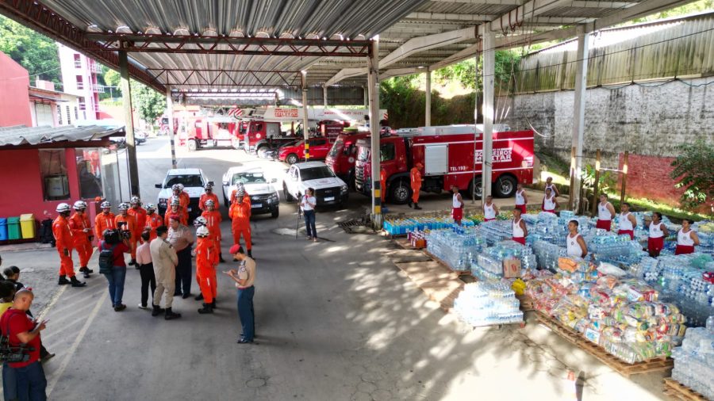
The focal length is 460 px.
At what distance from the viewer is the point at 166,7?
10.2 m

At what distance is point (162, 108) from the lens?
6694 cm

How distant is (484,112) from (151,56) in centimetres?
1279

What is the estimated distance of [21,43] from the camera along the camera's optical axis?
2451 inches

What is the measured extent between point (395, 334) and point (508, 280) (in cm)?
259

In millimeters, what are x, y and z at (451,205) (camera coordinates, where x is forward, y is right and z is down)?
(17250, 3523, 193)

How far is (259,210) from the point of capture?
620 inches

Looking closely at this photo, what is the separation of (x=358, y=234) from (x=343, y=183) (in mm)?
3935

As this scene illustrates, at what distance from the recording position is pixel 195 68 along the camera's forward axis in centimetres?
2166

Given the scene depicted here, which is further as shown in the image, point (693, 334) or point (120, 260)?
point (120, 260)

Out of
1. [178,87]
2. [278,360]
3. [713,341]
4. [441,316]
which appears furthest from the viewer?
[178,87]

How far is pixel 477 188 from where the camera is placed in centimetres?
1792

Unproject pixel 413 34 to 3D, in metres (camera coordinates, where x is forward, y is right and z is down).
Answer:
(17.48, 2.15, -6.31)

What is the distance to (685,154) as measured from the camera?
52.5ft

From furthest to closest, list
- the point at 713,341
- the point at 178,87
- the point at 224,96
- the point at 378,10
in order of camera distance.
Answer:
the point at 224,96 → the point at 178,87 → the point at 378,10 → the point at 713,341

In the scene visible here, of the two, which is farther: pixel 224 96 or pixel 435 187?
pixel 224 96

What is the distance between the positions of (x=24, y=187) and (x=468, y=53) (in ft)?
59.7

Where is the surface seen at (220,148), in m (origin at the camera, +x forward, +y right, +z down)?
(43.31, -12.88, -4.89)

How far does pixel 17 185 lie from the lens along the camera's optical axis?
43.1 ft

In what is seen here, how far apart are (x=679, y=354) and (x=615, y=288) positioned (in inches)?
49.2

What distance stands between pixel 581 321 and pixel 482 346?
1528 mm

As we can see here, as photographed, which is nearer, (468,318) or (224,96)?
(468,318)

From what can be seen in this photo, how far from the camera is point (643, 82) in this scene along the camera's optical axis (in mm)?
17922
